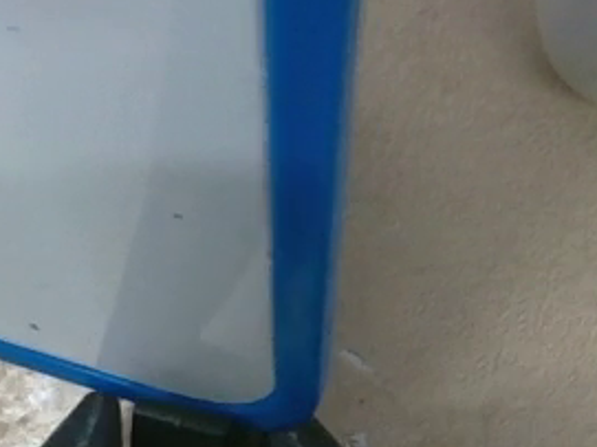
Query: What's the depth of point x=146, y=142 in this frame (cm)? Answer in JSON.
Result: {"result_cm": 8.1}
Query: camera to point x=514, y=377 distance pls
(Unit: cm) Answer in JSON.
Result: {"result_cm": 15.0}
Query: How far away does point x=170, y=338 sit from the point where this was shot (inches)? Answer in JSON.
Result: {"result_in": 4.5}
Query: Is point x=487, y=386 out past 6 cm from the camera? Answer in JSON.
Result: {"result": true}
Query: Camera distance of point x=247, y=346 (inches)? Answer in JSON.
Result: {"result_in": 4.4}
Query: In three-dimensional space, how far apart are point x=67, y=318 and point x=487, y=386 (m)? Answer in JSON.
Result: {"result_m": 0.067}
